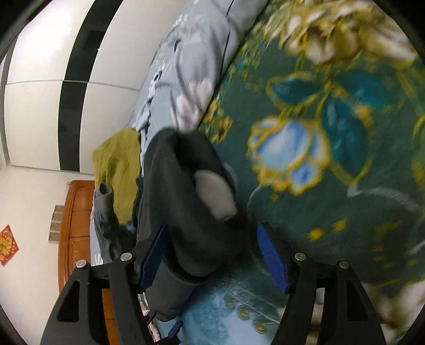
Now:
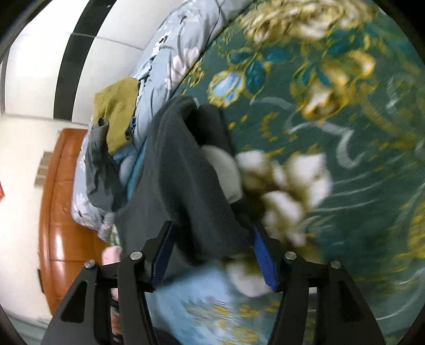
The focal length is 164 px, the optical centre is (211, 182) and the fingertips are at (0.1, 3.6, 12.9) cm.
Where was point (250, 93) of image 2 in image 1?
[345, 173]
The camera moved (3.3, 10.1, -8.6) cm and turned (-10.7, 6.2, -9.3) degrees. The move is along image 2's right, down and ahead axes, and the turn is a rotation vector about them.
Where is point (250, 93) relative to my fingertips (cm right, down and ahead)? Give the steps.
Match in image 1: (345, 173)
Lens distortion: too large to triangulate
Depth ~ 17.6 cm
Right of the camera ~ 4.8 cm
Down from the camera ~ -10.9 cm
Offset = (right, down, depth) - fingertips = (4.8, -10.9, 17.6) - (0.1, 3.6, 12.9) = (4.7, -14.5, 4.7) cm
Between the fingers? no
